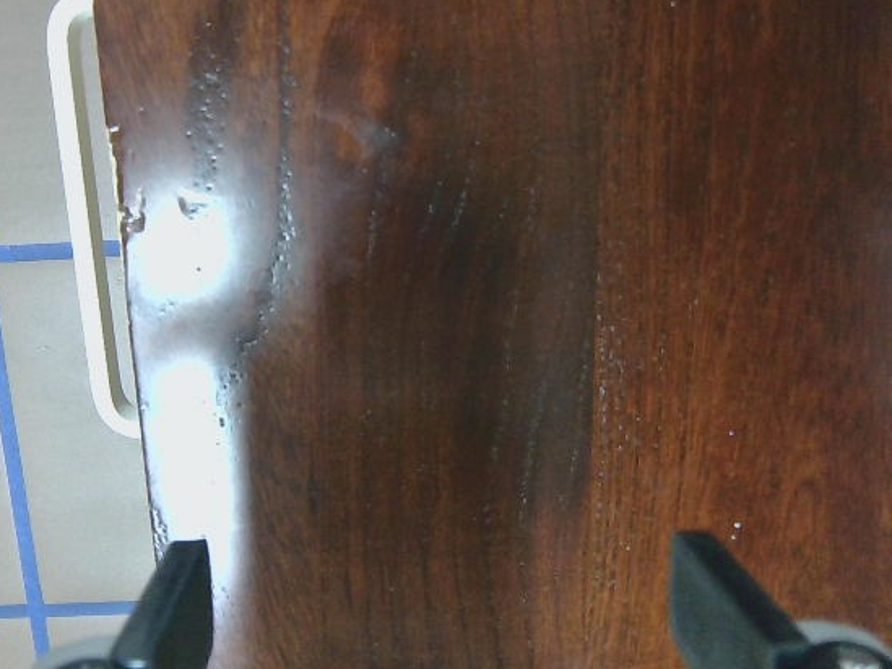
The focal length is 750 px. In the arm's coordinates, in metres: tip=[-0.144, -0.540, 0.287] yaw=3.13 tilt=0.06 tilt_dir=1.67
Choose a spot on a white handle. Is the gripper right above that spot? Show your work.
White handle: pixel (73, 10)
Going straight down, the gripper lands at: (415, 415)
Offset right in the image ≈ -0.116 m
Offset up in the image ≈ 0.136 m
Image right, in the arm's axes = (cos(yaw), sin(yaw)) = (cos(3.13), sin(3.13)) = (-1.000, 0.012)
Image up, in the arm's axes = (-sin(yaw), cos(yaw)) = (-0.012, -1.000)
Move = offset right · image right + offset up · image up = -0.116 · (-1.000, 0.012) + 0.136 · (-0.012, -1.000) = (0.114, -0.137) m
New position = tip + move = (-0.144, -0.540) + (0.114, -0.137) = (-0.030, -0.677) m
Length of the move = √(0.114² + (-0.137)²) = 0.178 m
Lined up (within 0.02 m)? 0.178 ≥ 0.02, so no
